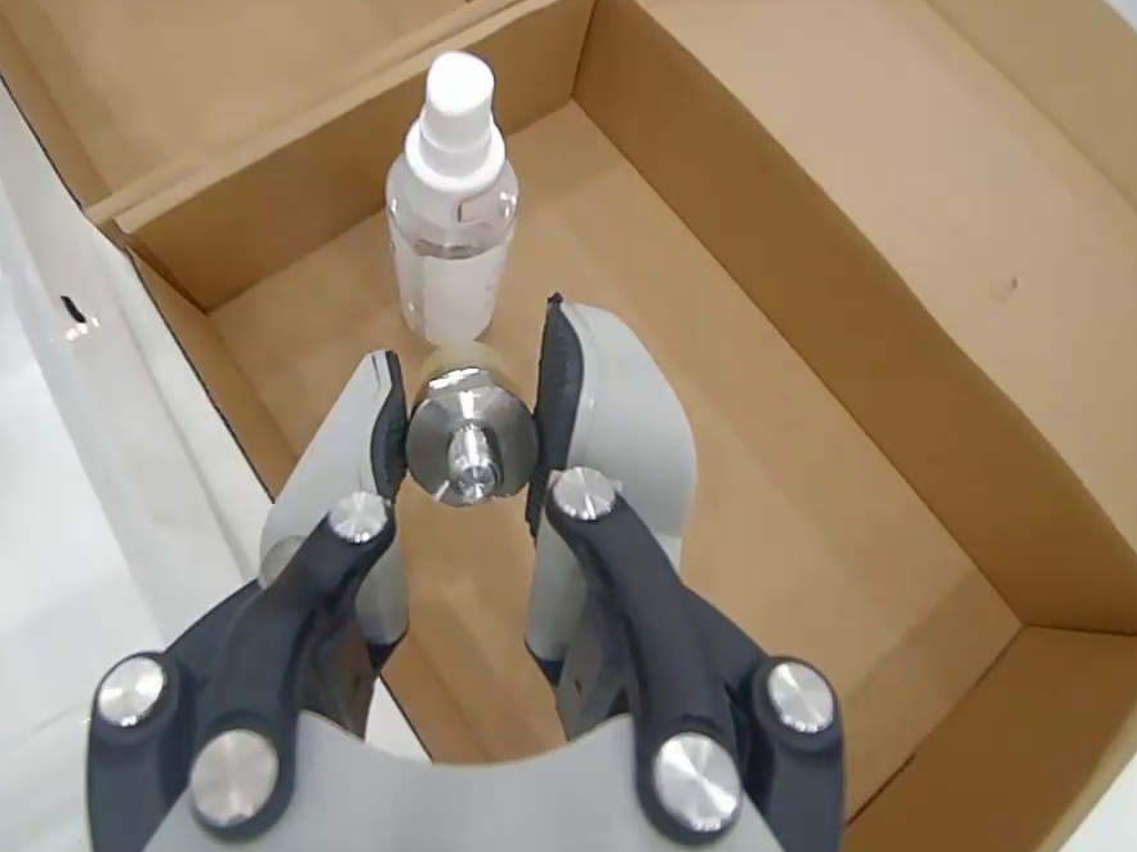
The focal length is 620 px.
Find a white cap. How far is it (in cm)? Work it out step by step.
Position in the image: (454, 137)
Endpoints: (455, 52), (455, 183)
Size in pixels = 183 - 52 = 131 px
Physical size ~ 3.1 cm
Distance from the camera = focal length * physical size / size in pixels = 620 * 3.1 / 131 = 14.7 cm
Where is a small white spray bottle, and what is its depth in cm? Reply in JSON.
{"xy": [454, 188], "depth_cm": 15.6}
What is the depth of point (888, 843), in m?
0.195
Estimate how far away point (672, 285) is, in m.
0.277
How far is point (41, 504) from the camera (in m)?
0.235
